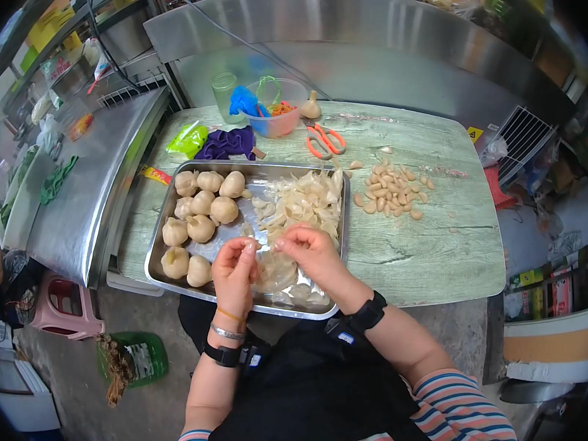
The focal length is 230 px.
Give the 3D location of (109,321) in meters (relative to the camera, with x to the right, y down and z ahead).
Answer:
(-0.992, 0.548, 0.821)

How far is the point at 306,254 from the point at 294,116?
371mm

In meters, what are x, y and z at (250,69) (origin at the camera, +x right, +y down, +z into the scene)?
(-0.123, -0.428, 0.529)

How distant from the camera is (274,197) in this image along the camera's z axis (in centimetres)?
46.2

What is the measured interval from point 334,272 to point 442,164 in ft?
1.458

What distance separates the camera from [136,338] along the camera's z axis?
26.97 inches

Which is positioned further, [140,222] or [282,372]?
[140,222]

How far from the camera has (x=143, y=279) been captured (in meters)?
0.420

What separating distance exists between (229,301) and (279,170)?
298 millimetres

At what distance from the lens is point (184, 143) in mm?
493

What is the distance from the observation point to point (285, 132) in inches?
21.07

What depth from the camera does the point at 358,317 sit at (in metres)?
0.303

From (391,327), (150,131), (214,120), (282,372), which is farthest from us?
(214,120)

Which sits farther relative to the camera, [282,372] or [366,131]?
[366,131]

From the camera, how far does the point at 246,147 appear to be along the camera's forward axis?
1.685ft

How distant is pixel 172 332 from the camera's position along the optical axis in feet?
2.754

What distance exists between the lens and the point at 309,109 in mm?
521

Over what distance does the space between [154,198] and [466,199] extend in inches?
31.34

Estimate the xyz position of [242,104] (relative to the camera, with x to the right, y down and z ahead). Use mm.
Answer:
(-120, -270, 467)

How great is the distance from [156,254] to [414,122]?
74.7 centimetres

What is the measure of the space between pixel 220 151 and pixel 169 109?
35.1 centimetres

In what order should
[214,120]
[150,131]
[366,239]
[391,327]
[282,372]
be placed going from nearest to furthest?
[391,327]
[282,372]
[366,239]
[150,131]
[214,120]

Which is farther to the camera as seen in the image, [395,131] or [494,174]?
[494,174]
